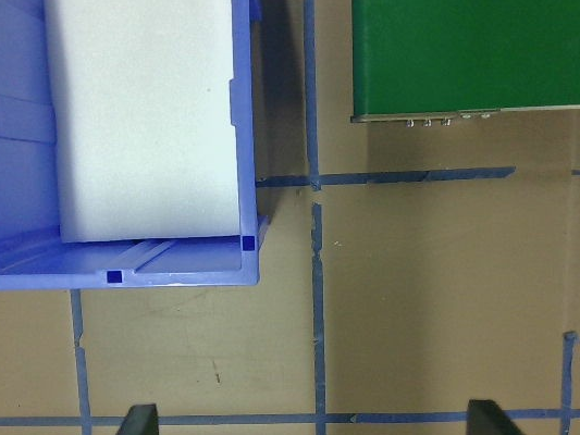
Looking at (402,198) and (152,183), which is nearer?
(152,183)

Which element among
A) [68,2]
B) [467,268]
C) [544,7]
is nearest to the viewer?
[544,7]

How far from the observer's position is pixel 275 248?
483mm

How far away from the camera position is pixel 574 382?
0.490 metres

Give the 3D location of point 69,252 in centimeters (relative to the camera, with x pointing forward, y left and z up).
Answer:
(42.3, 18.9, -3.0)

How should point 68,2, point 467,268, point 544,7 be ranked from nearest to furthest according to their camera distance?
point 544,7
point 68,2
point 467,268

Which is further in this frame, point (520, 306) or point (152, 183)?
point (520, 306)

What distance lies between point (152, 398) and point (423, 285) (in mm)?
293

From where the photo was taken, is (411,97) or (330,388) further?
(330,388)

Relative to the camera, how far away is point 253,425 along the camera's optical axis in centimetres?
50.2

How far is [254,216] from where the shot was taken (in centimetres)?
34.4

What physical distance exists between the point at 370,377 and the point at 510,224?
0.648ft

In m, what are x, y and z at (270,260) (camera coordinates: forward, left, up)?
(0.484, 0.019, -0.042)

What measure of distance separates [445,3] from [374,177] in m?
0.155

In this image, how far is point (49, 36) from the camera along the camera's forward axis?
16.98 inches

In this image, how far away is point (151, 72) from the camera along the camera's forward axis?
435 millimetres

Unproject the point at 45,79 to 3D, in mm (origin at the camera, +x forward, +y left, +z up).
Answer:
(428, 210, 118)

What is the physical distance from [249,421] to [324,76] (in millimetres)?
344

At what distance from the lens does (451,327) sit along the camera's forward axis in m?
0.487

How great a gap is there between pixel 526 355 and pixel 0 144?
0.493 m

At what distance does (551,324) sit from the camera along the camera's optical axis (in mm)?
484

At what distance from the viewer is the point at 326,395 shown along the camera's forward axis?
497mm

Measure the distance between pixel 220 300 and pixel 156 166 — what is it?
0.472 feet
